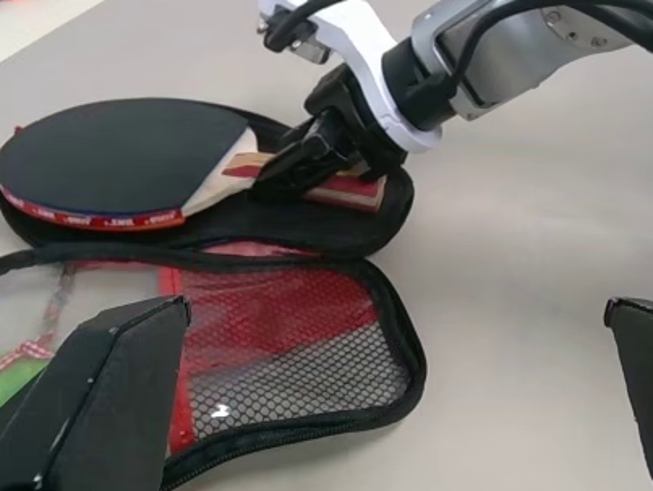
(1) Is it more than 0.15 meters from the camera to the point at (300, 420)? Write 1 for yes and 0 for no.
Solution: 1
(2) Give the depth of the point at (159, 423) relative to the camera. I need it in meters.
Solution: Depth: 0.088 meters.
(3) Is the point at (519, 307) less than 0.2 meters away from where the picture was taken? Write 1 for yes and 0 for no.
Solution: 0
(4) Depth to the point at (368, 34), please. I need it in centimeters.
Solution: 33.1 centimeters or so.
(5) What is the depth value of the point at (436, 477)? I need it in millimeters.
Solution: It's about 259 millimeters away.
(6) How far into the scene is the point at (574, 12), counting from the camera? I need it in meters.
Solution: 0.275 meters from the camera.
